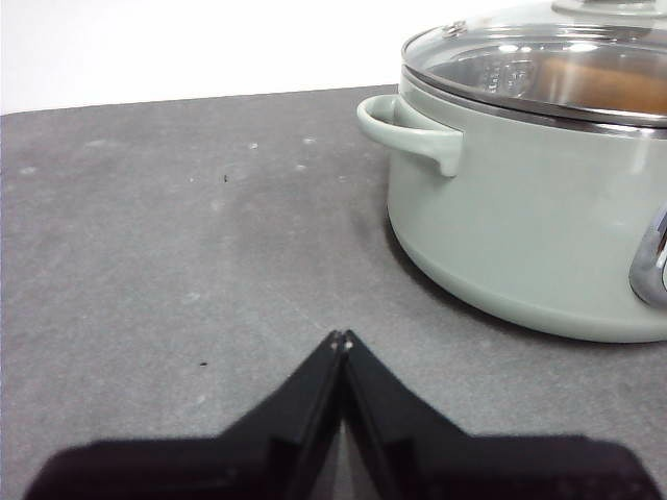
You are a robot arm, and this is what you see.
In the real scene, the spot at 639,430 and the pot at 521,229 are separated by 115 mm, point to point.
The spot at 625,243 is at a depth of 219 mm.
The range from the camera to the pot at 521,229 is 238 mm.
